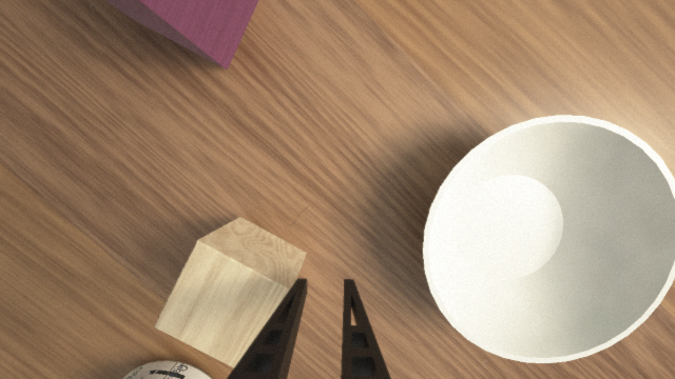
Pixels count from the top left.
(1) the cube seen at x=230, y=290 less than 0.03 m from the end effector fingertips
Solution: no
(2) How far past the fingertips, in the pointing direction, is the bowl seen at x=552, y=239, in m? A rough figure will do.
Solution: About 0.05 m, forward only.
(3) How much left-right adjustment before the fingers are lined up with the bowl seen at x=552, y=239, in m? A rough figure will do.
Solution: Just about 0.14 m to the right.
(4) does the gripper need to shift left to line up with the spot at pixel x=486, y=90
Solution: no
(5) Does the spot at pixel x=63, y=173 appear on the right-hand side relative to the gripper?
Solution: no
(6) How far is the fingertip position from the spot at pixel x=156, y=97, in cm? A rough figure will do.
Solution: The spot at pixel x=156, y=97 is 15 cm away.
